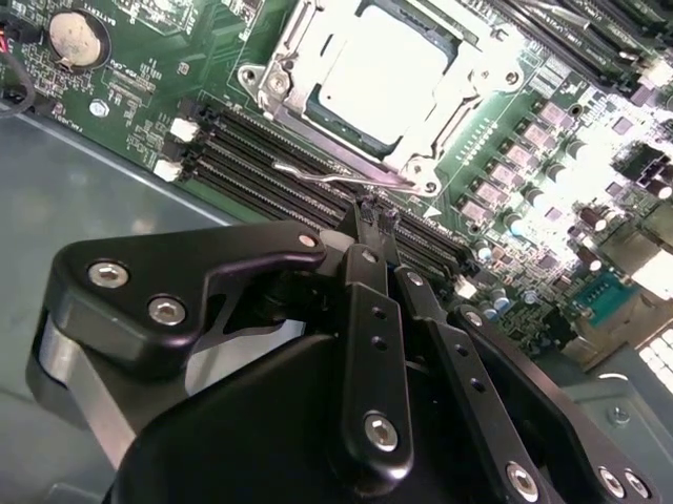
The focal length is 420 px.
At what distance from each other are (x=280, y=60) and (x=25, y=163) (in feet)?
0.418

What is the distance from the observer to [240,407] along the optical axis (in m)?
0.067

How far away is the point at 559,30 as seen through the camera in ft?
0.525

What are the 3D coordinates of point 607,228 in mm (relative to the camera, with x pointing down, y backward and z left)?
(-10, -201, -133)

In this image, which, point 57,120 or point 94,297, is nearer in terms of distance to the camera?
point 94,297

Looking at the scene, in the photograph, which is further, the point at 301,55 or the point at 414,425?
the point at 301,55

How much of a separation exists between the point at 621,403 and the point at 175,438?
18.6 cm

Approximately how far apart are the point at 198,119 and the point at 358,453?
0.496ft

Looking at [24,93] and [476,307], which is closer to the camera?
[24,93]

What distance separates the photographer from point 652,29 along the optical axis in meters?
0.155

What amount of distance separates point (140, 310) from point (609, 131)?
19.7 centimetres

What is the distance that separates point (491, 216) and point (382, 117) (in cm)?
7.3

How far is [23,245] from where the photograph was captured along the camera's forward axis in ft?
0.720

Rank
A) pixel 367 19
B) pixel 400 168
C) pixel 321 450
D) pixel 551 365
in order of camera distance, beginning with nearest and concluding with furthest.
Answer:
pixel 321 450 → pixel 367 19 → pixel 400 168 → pixel 551 365

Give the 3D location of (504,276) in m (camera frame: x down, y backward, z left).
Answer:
(0.015, -0.216, -0.088)

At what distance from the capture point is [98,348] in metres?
0.069

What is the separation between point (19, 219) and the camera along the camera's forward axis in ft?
0.686

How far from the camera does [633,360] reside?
18.9 centimetres

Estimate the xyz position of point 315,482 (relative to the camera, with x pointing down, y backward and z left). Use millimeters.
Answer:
(35, -61, 3)

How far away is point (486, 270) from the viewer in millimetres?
197

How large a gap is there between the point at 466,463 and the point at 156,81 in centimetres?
18.2

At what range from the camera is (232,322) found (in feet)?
0.345

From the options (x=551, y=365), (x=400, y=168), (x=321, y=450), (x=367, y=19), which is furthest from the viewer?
(x=551, y=365)
